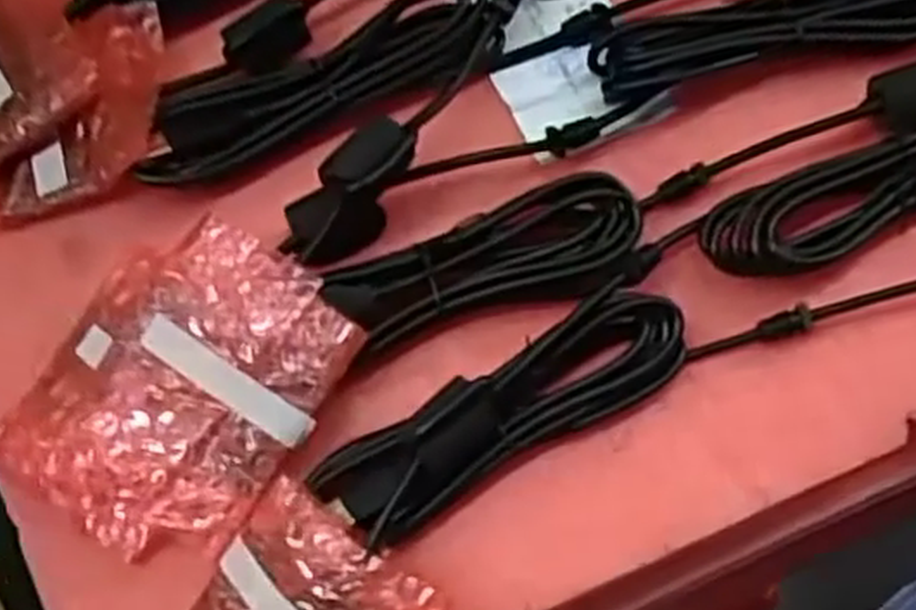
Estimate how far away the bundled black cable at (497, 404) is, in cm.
35.3
